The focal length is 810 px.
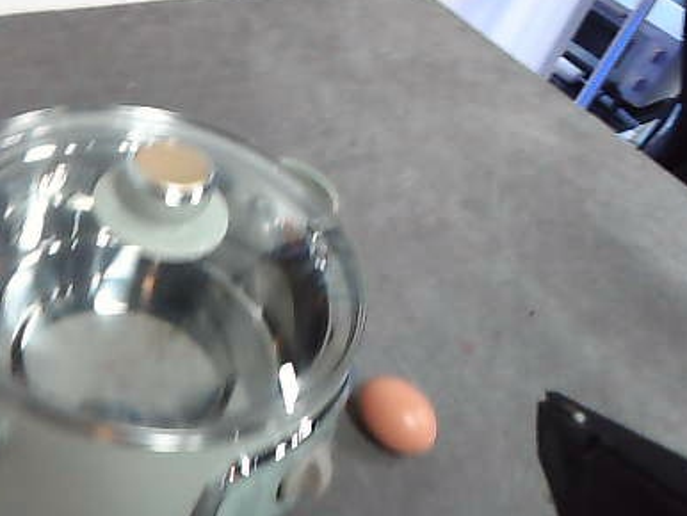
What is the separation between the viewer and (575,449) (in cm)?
12.2

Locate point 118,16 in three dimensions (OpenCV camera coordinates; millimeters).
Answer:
(-238, -256, 840)

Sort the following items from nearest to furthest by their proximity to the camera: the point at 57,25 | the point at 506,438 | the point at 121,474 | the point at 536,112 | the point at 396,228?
1. the point at 121,474
2. the point at 506,438
3. the point at 396,228
4. the point at 57,25
5. the point at 536,112

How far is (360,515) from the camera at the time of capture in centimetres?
51.2

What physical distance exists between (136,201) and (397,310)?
0.325 meters

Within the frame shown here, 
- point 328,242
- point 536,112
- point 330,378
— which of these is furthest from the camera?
point 536,112

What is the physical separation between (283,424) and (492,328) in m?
0.340

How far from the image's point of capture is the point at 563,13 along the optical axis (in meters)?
1.624

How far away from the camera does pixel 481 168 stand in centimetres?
85.6

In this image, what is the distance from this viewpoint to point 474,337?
668 mm

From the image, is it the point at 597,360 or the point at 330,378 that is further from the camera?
the point at 597,360

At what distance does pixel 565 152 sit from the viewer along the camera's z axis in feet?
3.079

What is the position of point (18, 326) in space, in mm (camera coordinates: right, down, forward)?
(-195, 41, 471)

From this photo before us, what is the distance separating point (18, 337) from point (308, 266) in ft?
0.587

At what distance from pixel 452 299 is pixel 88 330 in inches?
12.34

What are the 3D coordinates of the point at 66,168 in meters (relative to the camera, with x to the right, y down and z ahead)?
(-0.167, -0.054, 0.475)

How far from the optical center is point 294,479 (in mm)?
404

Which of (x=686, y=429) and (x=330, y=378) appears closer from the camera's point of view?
(x=330, y=378)

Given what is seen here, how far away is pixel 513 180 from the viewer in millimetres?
859

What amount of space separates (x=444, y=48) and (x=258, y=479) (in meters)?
0.765

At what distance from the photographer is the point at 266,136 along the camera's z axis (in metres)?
0.774

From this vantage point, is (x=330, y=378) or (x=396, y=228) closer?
(x=330, y=378)

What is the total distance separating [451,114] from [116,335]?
1.718 ft
